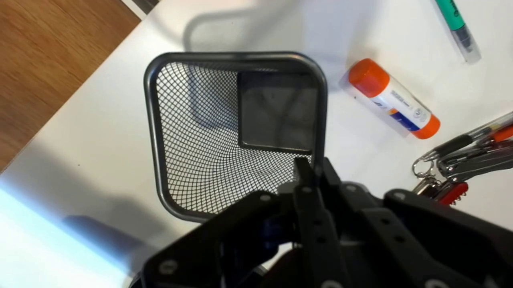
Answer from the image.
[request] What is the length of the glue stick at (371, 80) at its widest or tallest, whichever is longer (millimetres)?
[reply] 106
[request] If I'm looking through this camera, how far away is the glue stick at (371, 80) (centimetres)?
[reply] 25.6
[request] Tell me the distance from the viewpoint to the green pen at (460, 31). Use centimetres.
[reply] 26.6
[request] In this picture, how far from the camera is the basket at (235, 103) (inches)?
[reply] 9.6
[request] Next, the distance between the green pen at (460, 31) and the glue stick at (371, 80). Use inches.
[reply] 3.8
